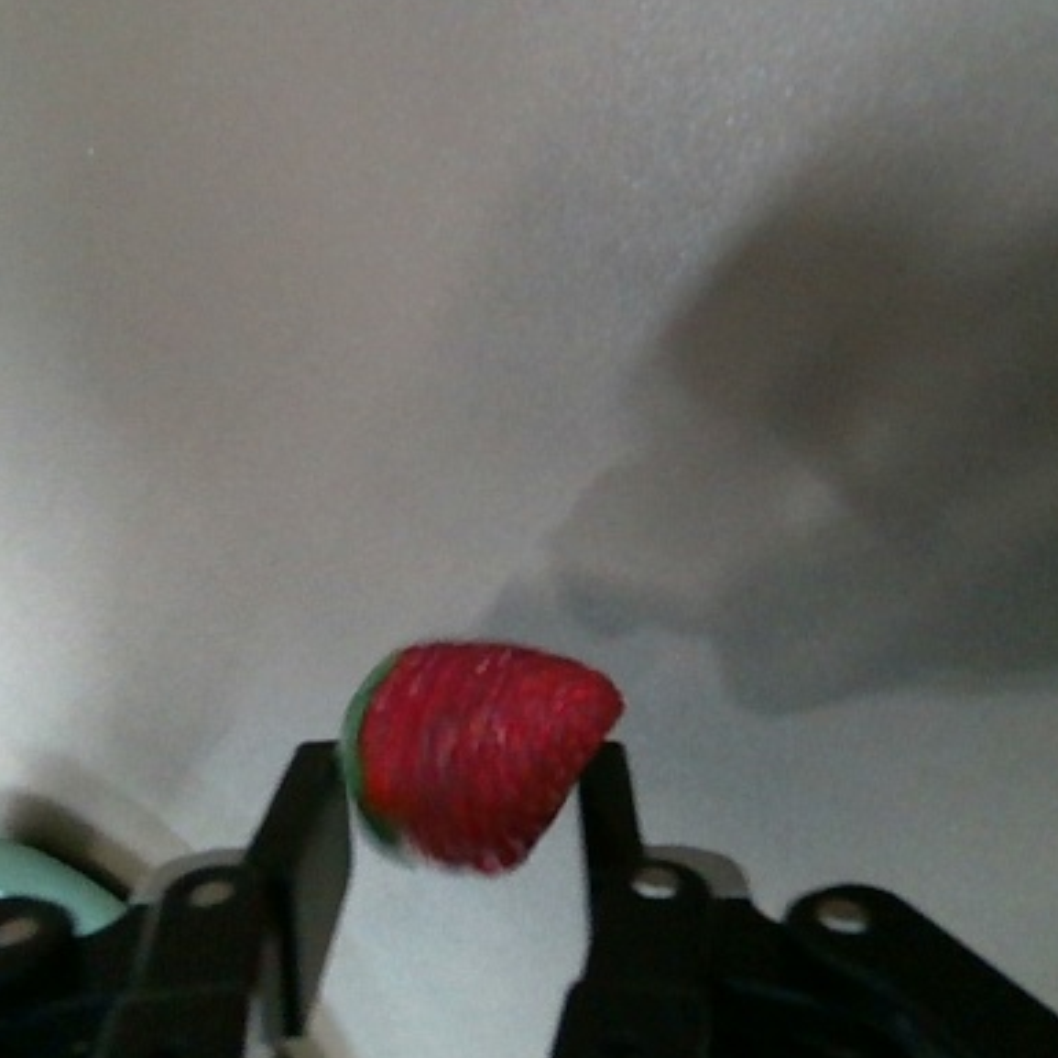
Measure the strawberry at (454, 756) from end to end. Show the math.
True span ≈ 3.1 cm
Opposite edges: (398, 845), (525, 646)
Span in the image = √((525 - 398)² + (845 - 646)²) = 236 px
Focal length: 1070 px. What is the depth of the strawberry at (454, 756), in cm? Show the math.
Distance = focal length × true span / span in the image = 1070 × 3.1 / 236 = 14.1 cm
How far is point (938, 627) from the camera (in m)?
0.143
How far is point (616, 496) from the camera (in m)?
0.161
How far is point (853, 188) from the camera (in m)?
0.122
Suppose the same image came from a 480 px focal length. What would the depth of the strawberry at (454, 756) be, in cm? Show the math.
Distance = focal length × true span / span in the image = 480 × 3.1 / 236 = 6.3 cm
